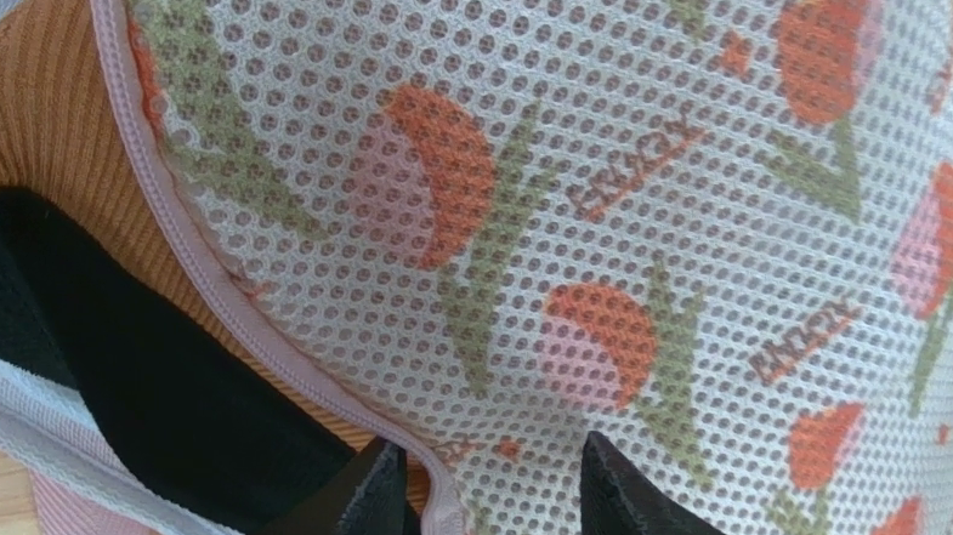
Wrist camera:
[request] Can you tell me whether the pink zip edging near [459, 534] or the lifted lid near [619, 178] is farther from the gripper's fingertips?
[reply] The lifted lid.
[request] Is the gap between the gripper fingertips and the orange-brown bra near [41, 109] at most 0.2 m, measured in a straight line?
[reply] Yes.
